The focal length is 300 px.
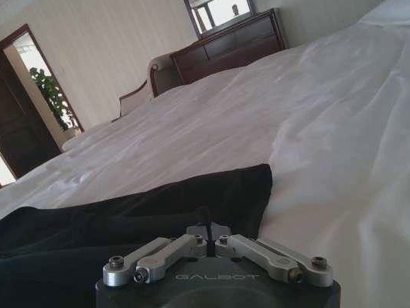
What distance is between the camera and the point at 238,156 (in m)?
0.47

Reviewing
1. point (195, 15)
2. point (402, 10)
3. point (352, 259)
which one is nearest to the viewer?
point (352, 259)

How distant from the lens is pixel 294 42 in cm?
329.2

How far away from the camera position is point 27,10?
13.428ft

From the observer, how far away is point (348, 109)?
1.435ft

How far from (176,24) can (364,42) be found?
308.8cm

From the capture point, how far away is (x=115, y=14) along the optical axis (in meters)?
3.77

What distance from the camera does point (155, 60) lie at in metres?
3.16

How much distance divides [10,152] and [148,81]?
109.23 inches

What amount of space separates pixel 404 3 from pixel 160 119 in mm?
848

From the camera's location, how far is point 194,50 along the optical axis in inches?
125.28

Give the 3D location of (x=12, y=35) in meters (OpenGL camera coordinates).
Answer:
(-2.799, 1.722, -4.305)

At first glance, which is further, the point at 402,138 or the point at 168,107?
the point at 168,107

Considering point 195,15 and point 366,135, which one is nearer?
point 366,135

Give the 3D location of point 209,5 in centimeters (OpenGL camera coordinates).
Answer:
(5.3, 164.5, -338.2)

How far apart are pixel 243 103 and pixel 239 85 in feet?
1.00

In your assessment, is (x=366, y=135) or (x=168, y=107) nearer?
(x=366, y=135)

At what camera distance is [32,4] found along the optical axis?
4.03m

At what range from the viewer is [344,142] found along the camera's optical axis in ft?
1.19

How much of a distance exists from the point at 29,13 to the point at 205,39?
2.73 meters

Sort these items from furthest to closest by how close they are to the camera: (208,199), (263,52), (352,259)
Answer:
(263,52) > (208,199) > (352,259)

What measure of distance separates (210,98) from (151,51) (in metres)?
3.10

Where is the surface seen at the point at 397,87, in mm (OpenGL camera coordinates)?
(266, 92, -429)
